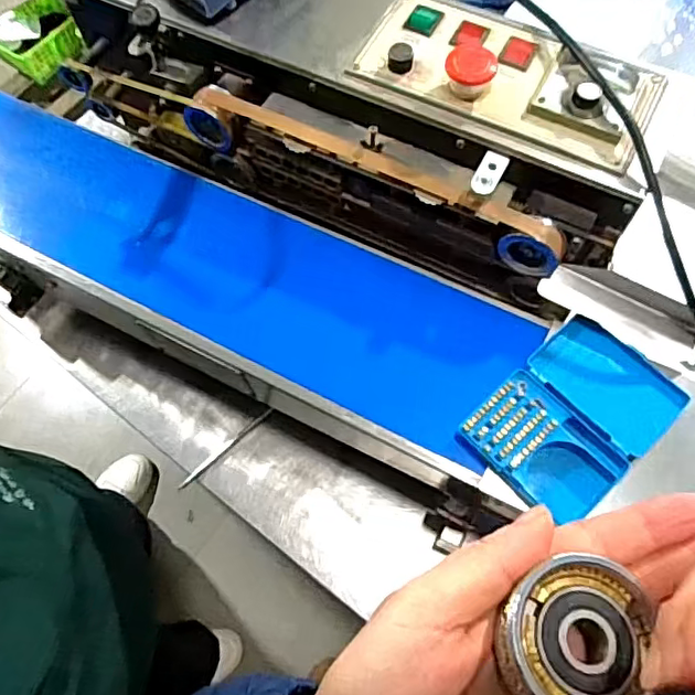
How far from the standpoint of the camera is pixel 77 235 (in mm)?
564

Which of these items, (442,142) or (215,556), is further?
(215,556)

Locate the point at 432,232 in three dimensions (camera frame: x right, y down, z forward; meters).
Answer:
(0.071, -0.096, 0.516)

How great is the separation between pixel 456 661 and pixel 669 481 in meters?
0.344

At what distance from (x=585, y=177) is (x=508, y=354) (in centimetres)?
14.5

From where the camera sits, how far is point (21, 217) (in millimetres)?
579

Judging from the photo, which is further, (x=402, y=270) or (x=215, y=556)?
(x=215, y=556)

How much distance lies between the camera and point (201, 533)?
4.333 feet

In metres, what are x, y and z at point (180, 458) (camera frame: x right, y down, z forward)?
(-0.172, 0.113, 0.645)

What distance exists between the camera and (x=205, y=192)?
1.883 ft

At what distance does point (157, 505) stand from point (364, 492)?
836 millimetres

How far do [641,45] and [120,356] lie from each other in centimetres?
71.4

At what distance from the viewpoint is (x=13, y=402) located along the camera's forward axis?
1436 mm

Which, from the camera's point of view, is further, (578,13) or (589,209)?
(578,13)

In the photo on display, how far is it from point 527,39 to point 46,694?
63.6cm

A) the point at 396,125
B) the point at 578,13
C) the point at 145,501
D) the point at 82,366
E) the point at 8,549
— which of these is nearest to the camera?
the point at 8,549

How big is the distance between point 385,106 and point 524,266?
0.551 ft

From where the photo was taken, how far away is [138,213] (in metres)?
0.572

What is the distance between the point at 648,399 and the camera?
47.3 centimetres

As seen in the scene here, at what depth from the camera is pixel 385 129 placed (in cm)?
49.9

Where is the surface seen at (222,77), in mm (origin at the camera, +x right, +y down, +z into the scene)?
(-109, -236, 541)

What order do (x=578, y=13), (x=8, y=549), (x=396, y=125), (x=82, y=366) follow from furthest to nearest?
(x=578, y=13), (x=82, y=366), (x=396, y=125), (x=8, y=549)

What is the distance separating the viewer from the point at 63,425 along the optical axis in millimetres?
1432
